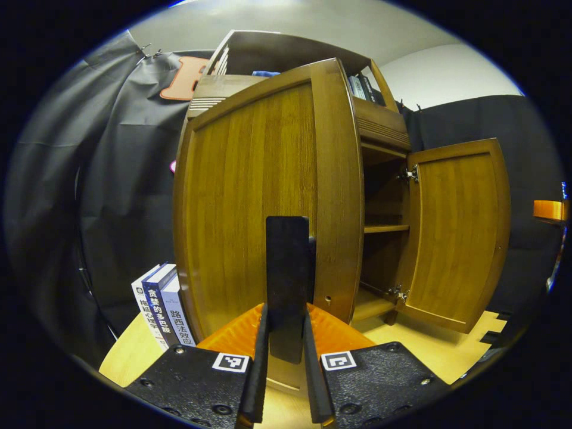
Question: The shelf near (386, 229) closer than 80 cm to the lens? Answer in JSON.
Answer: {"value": true}

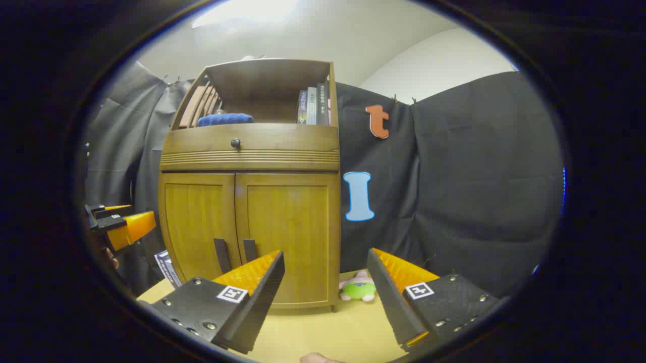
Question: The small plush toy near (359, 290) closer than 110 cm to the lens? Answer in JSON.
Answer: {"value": true}

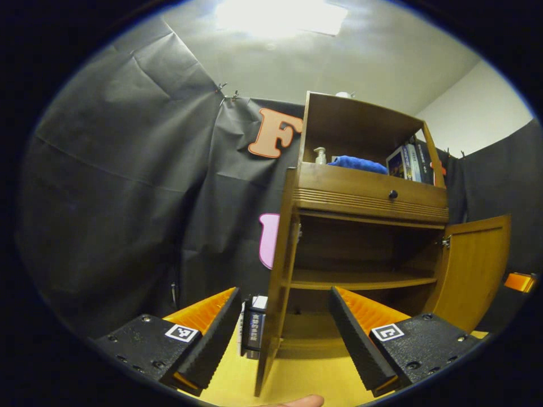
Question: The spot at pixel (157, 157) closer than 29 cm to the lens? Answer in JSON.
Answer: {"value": false}

